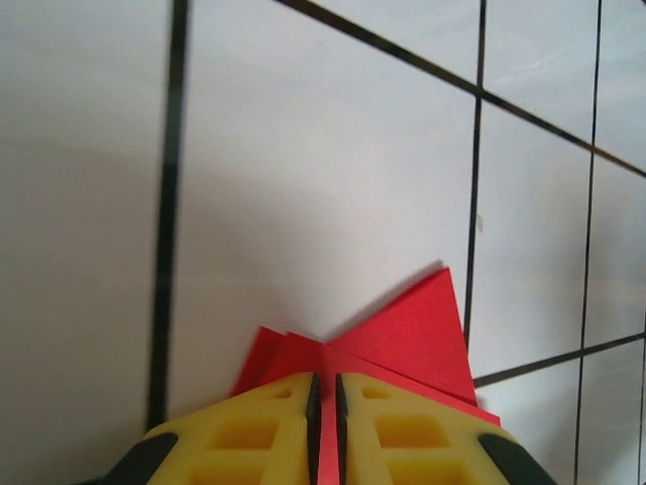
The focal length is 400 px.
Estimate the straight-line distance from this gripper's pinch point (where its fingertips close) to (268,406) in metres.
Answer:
0.024

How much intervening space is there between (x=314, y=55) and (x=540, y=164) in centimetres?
11.5

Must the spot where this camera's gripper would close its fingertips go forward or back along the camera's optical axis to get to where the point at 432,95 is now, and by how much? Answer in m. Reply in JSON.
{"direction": "forward", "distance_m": 0.026}

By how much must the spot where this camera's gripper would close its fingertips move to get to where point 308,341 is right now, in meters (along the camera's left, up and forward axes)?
(0.004, 0.011, 0.001)

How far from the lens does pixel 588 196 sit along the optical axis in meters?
0.194

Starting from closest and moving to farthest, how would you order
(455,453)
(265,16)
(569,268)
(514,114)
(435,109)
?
(455,453) → (265,16) → (435,109) → (514,114) → (569,268)

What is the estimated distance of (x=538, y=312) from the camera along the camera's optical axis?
165 millimetres

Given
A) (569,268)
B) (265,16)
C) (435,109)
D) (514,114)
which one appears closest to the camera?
(265,16)

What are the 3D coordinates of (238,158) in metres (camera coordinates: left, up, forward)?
(0.017, 0.018, 0.083)

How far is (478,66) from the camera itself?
5.27 inches

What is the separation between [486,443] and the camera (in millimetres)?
62

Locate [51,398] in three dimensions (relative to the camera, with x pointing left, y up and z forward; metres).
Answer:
(0.044, -0.025, 0.065)

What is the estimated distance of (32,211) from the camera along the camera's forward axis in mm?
63

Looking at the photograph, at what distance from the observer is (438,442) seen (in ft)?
0.219

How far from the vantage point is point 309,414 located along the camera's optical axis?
7.4 cm

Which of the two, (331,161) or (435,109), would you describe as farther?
(435,109)

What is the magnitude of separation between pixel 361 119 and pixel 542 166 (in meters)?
0.101

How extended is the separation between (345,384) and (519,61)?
13.8 cm

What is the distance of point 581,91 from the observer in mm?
185

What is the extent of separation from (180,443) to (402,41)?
110 mm

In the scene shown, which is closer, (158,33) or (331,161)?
(158,33)

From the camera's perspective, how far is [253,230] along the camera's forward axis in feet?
0.281

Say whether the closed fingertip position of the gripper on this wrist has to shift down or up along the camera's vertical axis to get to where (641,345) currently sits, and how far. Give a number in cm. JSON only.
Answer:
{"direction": "down", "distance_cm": 2.9}

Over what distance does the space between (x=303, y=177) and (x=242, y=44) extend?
1.20 inches

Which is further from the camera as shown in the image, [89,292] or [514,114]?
[514,114]

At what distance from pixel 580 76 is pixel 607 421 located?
182 millimetres

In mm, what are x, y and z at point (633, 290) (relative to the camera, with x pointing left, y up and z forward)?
(-188, -27, 238)
